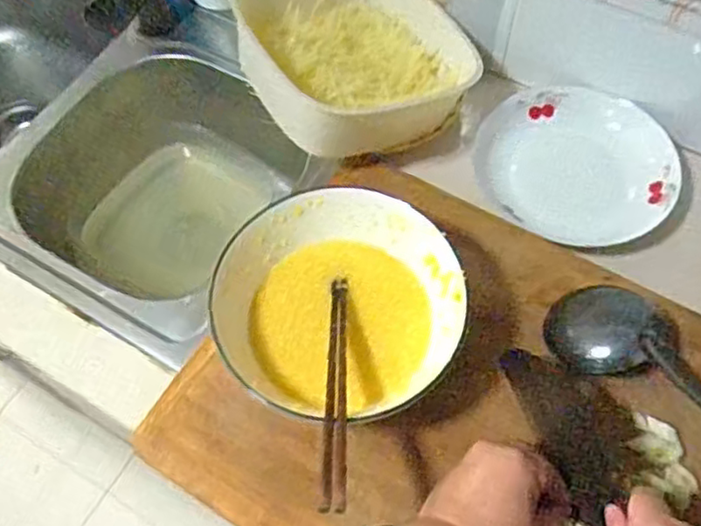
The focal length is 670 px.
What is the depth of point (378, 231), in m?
0.48
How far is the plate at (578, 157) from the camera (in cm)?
62.6
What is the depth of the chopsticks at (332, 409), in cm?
46.8
